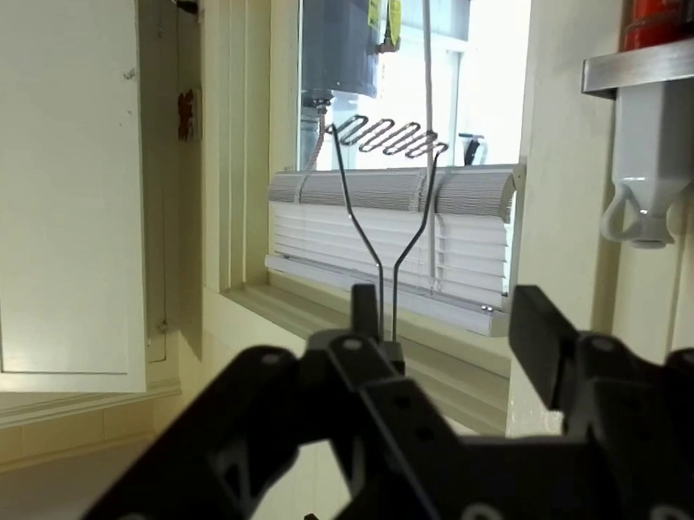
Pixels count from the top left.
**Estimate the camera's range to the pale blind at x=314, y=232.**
42.8 inches

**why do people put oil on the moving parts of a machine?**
oil cuts down friction, so the parts move smoothly and wear out more slowly.

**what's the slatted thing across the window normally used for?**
blocking light and giving privacy

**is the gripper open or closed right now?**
the gripper is open, with a gap between its black fingers.

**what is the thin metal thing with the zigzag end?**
it looks like a wire kitchen utensil, probably a masher, with its wavy head pointing up.

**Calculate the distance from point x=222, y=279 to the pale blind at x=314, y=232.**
13.5 inches

